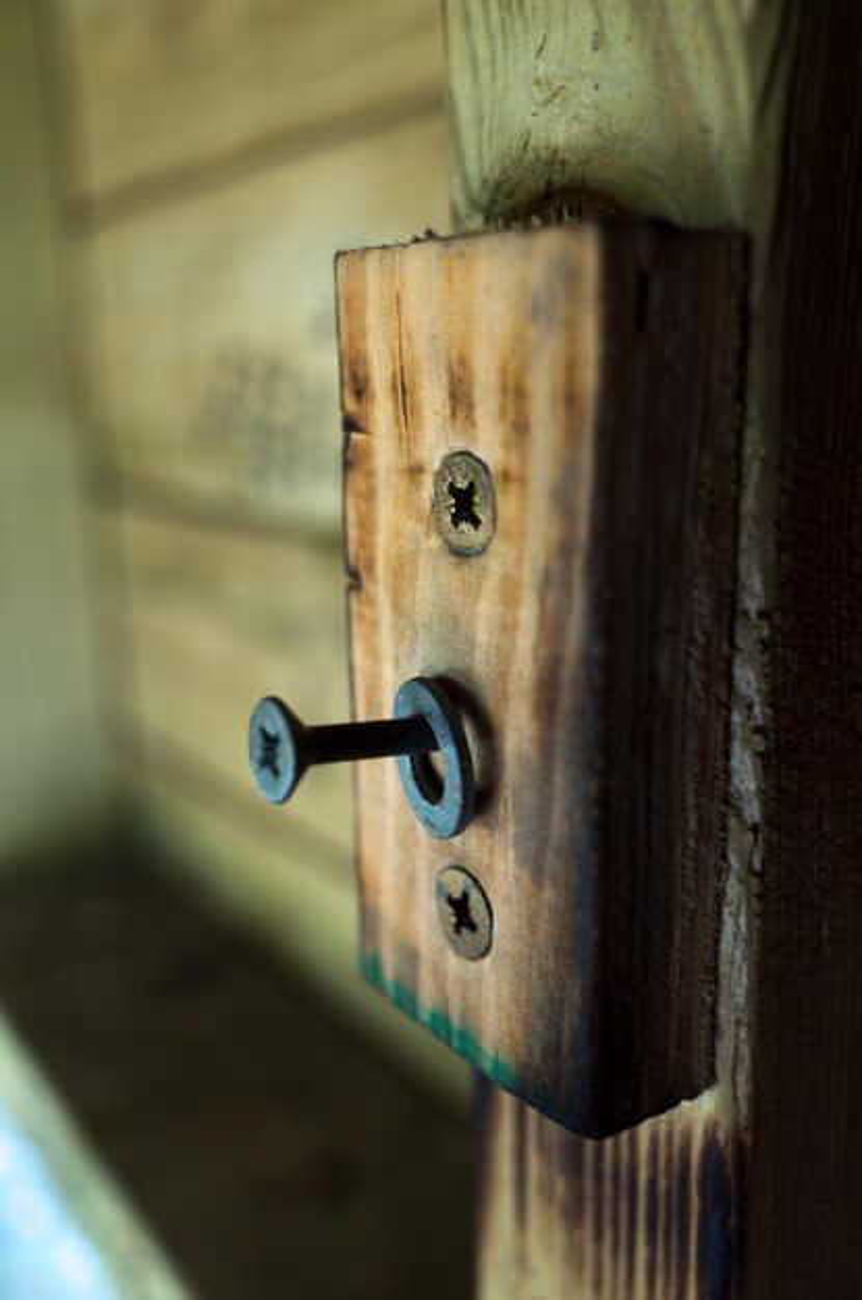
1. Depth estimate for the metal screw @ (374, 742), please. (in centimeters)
15.6cm
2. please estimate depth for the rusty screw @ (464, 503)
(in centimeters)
15.5cm
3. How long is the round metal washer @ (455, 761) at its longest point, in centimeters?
1.4cm
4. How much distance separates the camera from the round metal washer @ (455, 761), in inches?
6.2in
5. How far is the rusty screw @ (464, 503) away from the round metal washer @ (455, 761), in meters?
0.022m
